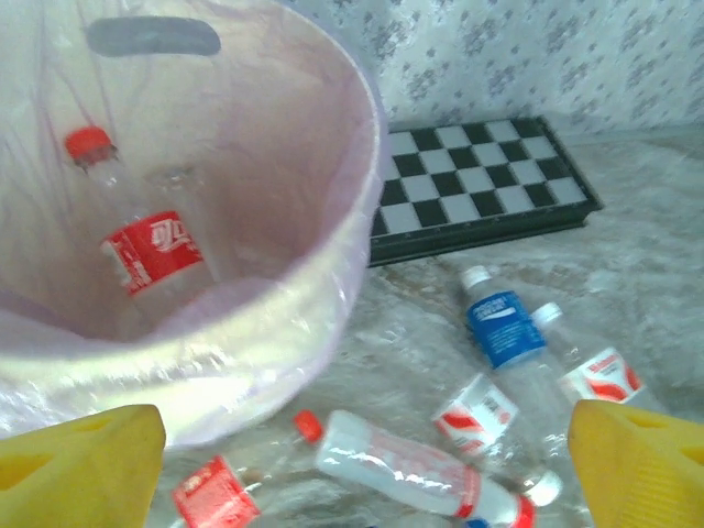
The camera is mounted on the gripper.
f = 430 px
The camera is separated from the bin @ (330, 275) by 18.8 cm.
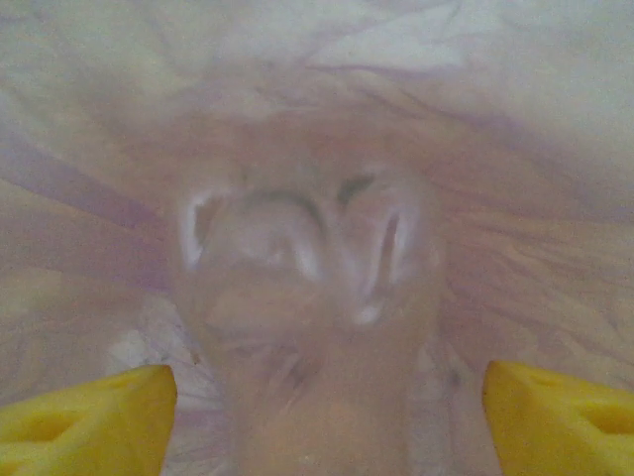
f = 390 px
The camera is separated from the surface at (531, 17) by 22.2 cm.
